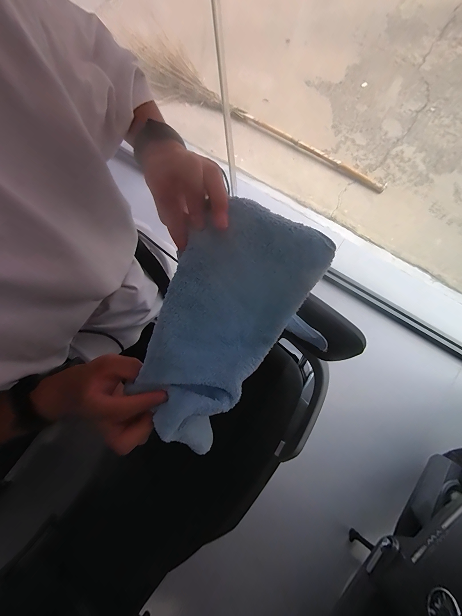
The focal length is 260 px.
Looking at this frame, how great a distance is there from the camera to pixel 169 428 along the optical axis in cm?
21.5

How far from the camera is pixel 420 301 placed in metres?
1.335

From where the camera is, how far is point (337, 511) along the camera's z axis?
1.268m

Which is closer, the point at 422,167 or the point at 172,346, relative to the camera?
the point at 172,346

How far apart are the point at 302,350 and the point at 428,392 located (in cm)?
114.3

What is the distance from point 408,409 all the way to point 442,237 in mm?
963

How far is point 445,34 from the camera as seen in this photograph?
5.557ft

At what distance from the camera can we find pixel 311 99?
5.575ft

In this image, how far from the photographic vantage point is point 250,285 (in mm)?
230

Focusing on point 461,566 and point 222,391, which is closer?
point 222,391

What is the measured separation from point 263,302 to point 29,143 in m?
0.231

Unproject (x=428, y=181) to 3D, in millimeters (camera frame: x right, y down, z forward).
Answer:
(1160, -739, 1529)

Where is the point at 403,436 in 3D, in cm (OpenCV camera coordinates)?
(87.1, 64.7, 131.6)

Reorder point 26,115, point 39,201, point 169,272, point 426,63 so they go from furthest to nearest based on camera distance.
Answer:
point 426,63 > point 169,272 > point 39,201 > point 26,115

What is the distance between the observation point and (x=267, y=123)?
1622 millimetres

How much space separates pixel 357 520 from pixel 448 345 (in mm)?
935

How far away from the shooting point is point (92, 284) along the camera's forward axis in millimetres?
327

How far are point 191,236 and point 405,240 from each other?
1685 mm

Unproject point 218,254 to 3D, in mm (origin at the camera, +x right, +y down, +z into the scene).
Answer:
(-11, -45, 217)

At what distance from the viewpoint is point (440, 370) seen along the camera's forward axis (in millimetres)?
1277

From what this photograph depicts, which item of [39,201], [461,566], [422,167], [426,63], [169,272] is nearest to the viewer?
[39,201]

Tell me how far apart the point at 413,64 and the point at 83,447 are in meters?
2.991
